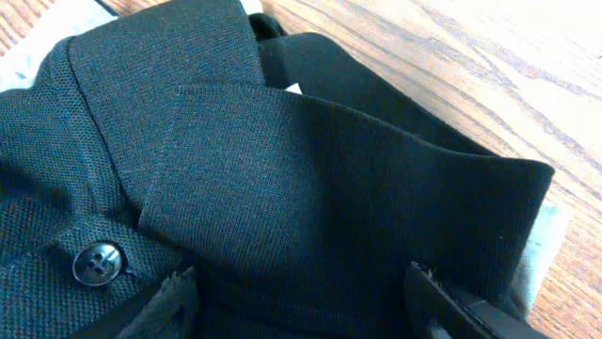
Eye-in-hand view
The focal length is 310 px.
viewer distance to the spot at pixel <437, 25> - 0.25m
the spot at pixel <532, 48> camera depth - 0.25m
the spot at pixel <437, 25> to the spot at pixel <482, 87> dist - 0.06m
range to the spot at pixel <567, 231> - 0.20m
the spot at pixel <522, 116> distance to camera - 0.23m
the spot at pixel <532, 48> to the spot at pixel <522, 116> straight line - 0.07m
3D dist the spot at pixel <286, 23> to the spot at pixel <436, 77> - 0.13m
the spot at pixel <286, 23> distance from viewpoint - 0.24m
